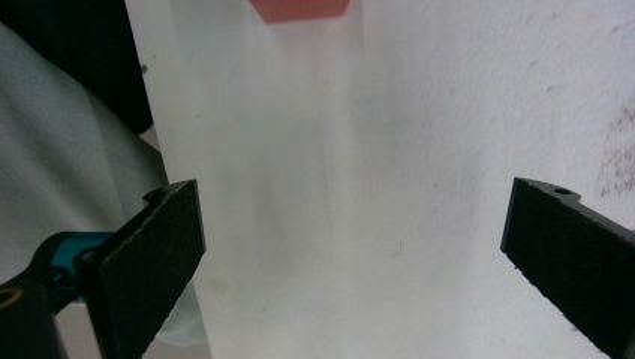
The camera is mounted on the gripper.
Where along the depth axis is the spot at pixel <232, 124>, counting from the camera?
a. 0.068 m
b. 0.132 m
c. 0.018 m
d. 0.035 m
b.
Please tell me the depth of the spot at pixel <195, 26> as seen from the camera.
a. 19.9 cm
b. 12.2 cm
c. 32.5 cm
b.
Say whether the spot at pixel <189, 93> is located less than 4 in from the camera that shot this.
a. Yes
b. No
b.
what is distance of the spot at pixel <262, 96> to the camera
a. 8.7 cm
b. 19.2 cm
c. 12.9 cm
c.
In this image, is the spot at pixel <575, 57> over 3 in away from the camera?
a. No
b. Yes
b.
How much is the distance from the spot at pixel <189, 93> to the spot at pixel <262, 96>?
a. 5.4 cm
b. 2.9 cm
b.
